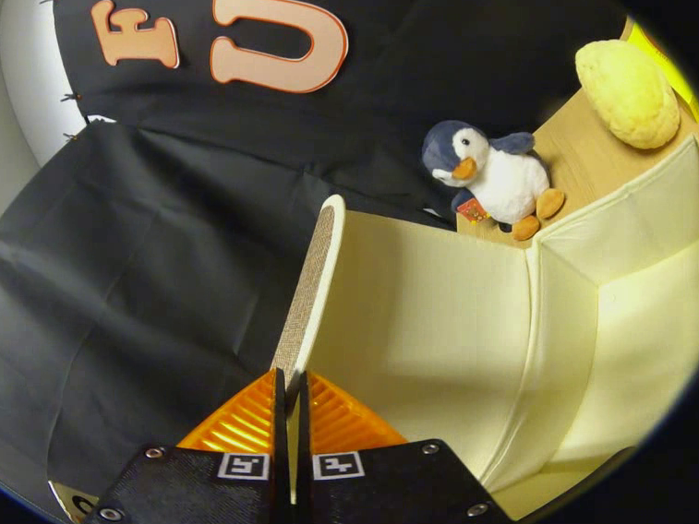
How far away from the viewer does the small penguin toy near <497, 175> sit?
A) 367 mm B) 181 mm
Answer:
A
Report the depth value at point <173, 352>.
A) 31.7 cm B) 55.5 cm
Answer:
B
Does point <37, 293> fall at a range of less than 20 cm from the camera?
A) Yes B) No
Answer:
B
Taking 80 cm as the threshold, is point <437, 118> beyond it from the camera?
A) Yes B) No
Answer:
B
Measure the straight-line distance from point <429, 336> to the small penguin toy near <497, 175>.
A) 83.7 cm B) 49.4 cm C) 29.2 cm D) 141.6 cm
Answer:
C
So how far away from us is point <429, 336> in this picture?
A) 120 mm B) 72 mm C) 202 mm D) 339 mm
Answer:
C
